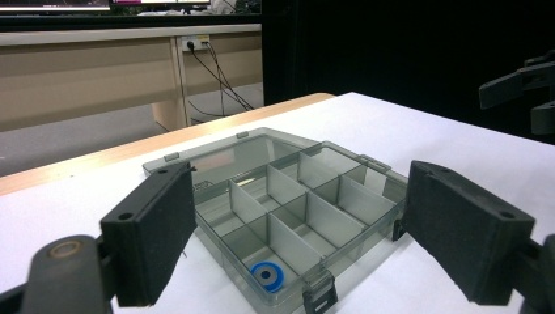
> How far back from the lens is point (x=487, y=284) in m? Answer in JSON.
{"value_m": 0.066}
> Tell me the distance from the camera to point (x=125, y=236). (Unit: m) Answer in JSON.
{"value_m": 0.061}
> Tell me how far into the scene point (x=479, y=241) sits, measured from the camera. (Unit: m) Answer in JSON.
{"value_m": 0.066}
> What's the depth of point (x=460, y=209) in this frame in m? Answer in JSON.
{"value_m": 0.072}
> Distance of point (x=427, y=190) from the lens in m? Answer in JSON.
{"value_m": 0.085}
> depth of point (x=478, y=216)
(Unit: m) Answer in JSON.
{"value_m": 0.066}
> What's the depth of point (x=449, y=263) in this frame in m? Answer in JSON.
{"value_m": 0.077}
